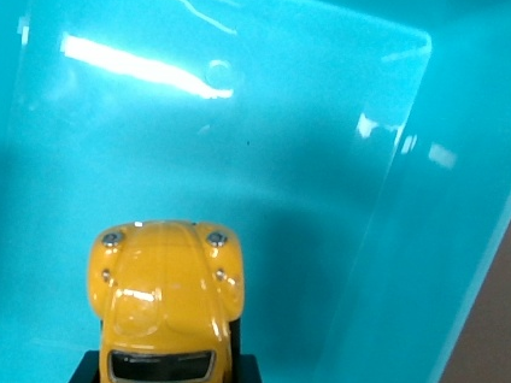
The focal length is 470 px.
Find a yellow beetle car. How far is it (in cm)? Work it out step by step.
Location: (166, 277)
Edge pixels: (100, 362), (231, 362)
Span in pixels = 231 - 100 = 131 px
Physical span ≈ 3.6 cm
Distance from the camera = focal length × physical span / span in pixels = 470 × 3.6 / 131 = 12.9 cm
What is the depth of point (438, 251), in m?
0.212
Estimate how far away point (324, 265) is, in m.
0.282
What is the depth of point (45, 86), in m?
0.265
